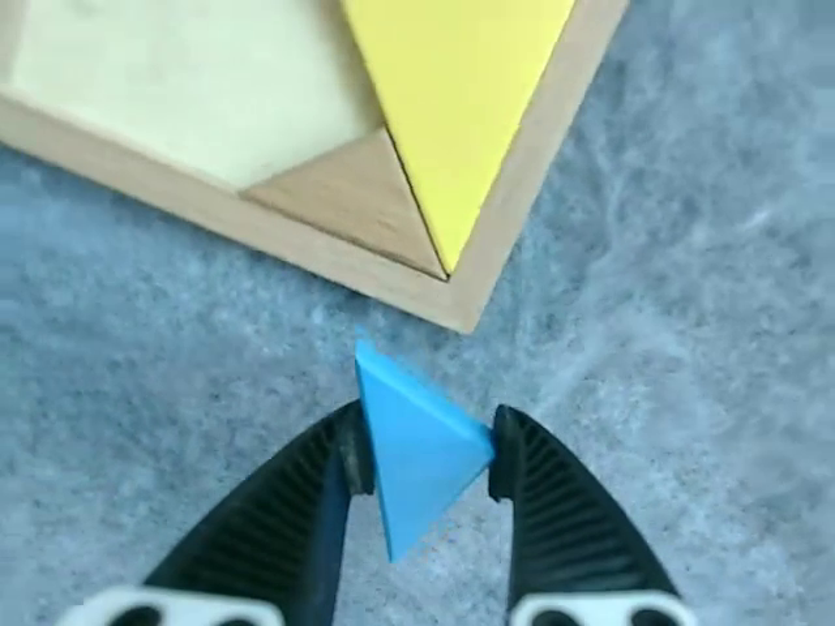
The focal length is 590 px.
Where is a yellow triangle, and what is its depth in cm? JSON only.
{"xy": [457, 65], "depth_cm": 11.7}
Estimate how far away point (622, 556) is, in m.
0.086
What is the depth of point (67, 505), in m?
0.155
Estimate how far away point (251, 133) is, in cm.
12.4
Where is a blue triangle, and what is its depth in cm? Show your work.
Position in the image: (433, 449)
Opposite edges: (373, 452), (490, 431)
Size in pixels = √((490 - 373)² + (452 - 431)²) = 119 px
Real size ≈ 2.5 cm
Depth = focal length · real size / size in pixels = 590 · 2.5 / 119 = 12.4 cm
